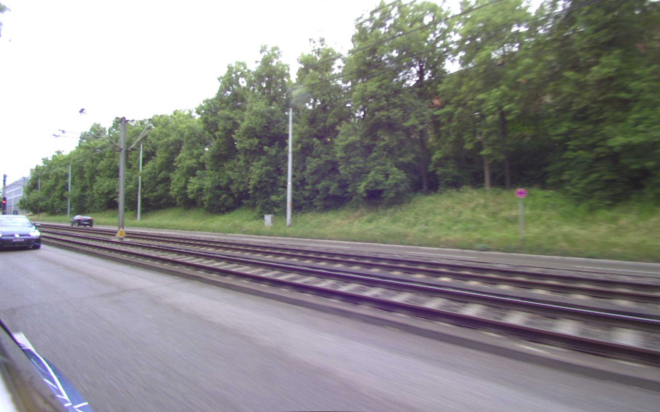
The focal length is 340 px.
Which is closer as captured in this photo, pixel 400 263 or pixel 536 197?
pixel 400 263

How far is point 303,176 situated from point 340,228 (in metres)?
7.97

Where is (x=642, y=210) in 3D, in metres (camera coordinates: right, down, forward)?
(14.59, 0.26, 15.74)

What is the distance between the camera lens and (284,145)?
34941 mm

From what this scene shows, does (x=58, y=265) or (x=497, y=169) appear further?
(x=497, y=169)

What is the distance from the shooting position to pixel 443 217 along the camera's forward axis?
2078cm

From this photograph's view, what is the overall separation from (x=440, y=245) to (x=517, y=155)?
15926 mm

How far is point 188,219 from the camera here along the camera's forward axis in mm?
39943

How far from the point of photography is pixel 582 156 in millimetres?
18033

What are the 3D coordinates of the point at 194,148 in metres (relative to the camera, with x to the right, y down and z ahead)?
(-17.51, -7.39, 45.93)

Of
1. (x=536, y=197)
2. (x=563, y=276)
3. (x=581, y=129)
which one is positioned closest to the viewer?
(x=563, y=276)

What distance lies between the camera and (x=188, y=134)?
44.2 m

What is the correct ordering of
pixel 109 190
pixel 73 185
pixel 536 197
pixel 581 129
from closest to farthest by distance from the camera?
pixel 581 129
pixel 536 197
pixel 109 190
pixel 73 185

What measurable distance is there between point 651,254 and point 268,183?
26497 mm

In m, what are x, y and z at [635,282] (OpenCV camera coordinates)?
(6.66, 1.63, 7.34)

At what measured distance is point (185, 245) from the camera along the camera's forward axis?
17.0 meters

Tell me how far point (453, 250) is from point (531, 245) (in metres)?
3.48

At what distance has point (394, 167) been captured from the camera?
85.0 ft

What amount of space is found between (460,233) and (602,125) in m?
8.64

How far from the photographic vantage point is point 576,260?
14.4 m

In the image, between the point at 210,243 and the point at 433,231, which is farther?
the point at 433,231

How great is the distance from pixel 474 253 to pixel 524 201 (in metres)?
5.79

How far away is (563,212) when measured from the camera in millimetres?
17302
